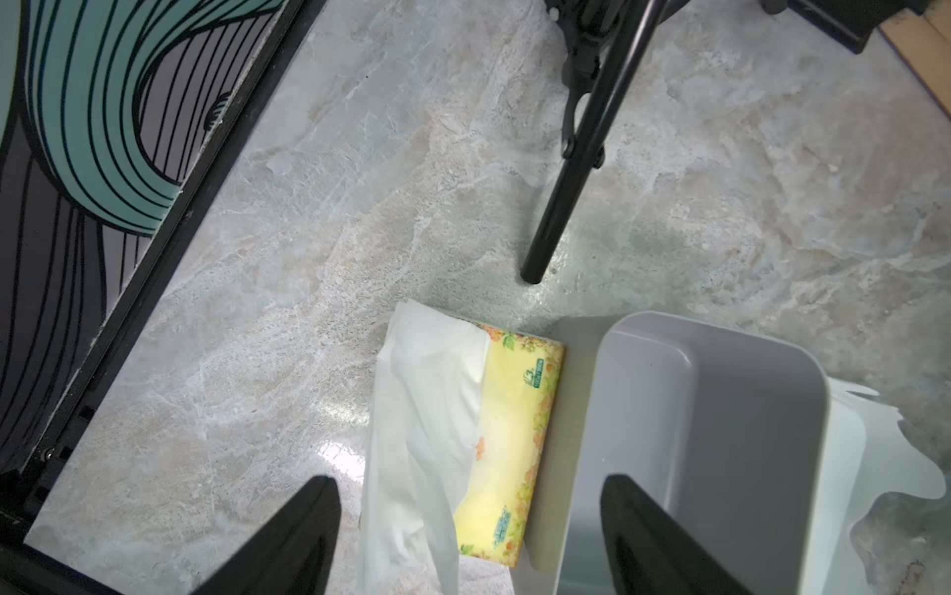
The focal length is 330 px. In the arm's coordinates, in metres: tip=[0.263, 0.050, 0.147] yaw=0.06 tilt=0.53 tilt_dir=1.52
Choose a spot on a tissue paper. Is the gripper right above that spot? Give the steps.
Tissue paper: pixel (515, 438)
Going straight down, the gripper lands at: (460, 420)
Error right in the picture ≈ 0.030 m
Error up in the picture ≈ -0.013 m
Picture right, in the arm's axes = (cos(yaw), sin(yaw)) = (cos(0.06), sin(0.06)) = (0.998, 0.060)
Picture up, in the arm's axes = (-sin(yaw), cos(yaw)) = (-0.060, 0.998)
Move = error right × picture right + error up × picture up = 0.030 × (0.998, 0.060) + (-0.013) × (-0.060, 0.998) = (0.031, -0.011) m
New position = tip + move = (0.263, 0.050) + (0.031, -0.011) = (0.294, 0.039) m
Length of the move = √(0.031² + (-0.011)²) = 0.033 m
Lined up (within 0.02 m)? 0.033 ≥ 0.02, so no
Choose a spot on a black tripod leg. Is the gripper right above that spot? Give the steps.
Black tripod leg: pixel (560, 196)
Going straight down, the gripper lands at: (460, 420)
Error right in the picture ≈ 0.059 m
Error up in the picture ≈ 0.115 m
Picture right, in the arm's axes = (cos(yaw), sin(yaw)) = (cos(0.06), sin(0.06)) = (0.998, 0.060)
Picture up, in the arm's axes = (-sin(yaw), cos(yaw)) = (-0.060, 0.998)
Move = error right × picture right + error up × picture up = 0.059 × (0.998, 0.060) + 0.115 × (-0.060, 0.998) = (0.052, 0.118) m
New position = tip + move = (0.263, 0.050) + (0.052, 0.118) = (0.315, 0.168) m
Length of the move = √(0.052² + 0.118²) = 0.129 m
Lined up (within 0.02 m)? 0.129 ≥ 0.02, so no
